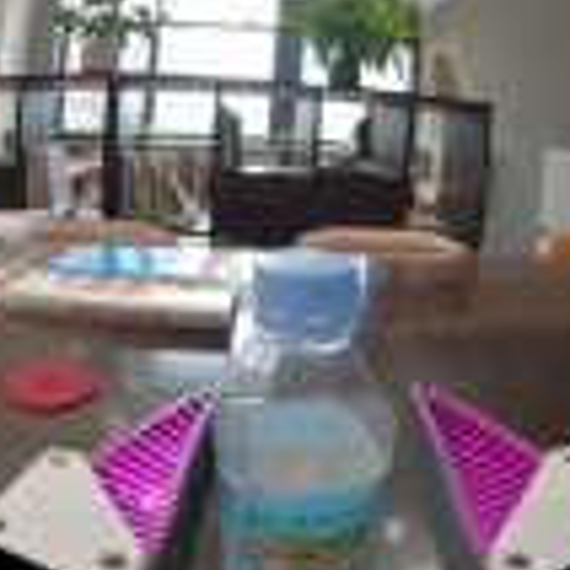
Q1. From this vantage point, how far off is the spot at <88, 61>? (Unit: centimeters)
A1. 153.5

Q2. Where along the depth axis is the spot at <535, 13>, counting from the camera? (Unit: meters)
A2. 3.426

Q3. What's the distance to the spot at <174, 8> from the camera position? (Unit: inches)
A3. 206.6

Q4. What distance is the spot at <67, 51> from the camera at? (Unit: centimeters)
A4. 519.0

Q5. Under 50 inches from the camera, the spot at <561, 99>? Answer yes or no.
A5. No

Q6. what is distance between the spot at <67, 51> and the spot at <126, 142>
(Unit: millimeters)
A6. 4825

